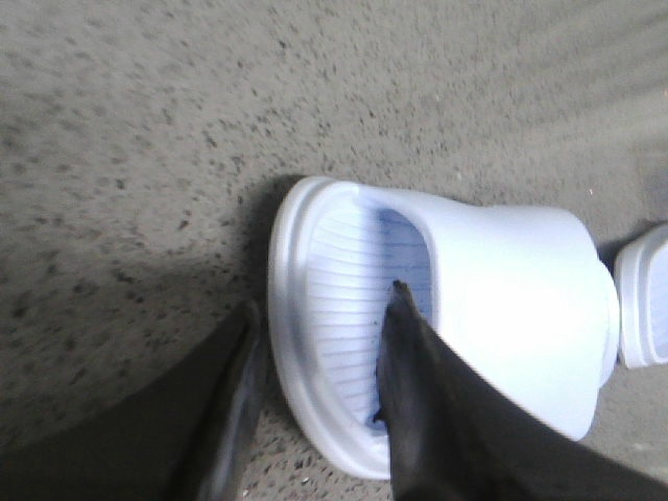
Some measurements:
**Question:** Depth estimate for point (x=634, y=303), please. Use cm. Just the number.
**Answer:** 31.4

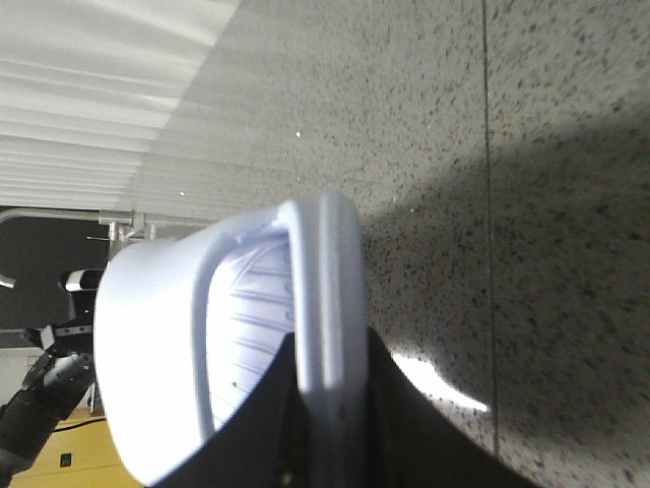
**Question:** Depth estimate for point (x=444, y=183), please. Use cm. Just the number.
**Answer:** 24.2

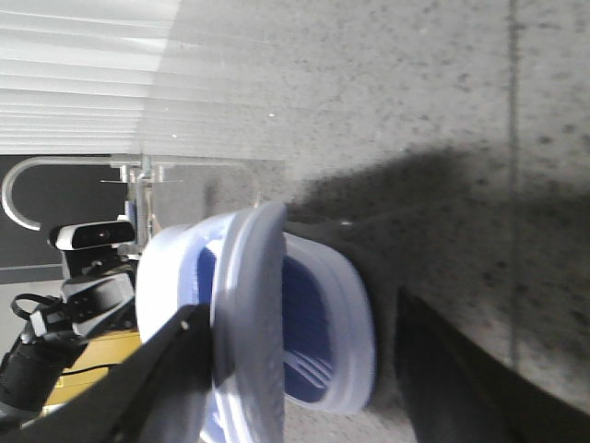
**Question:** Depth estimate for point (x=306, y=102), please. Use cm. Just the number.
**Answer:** 26.3

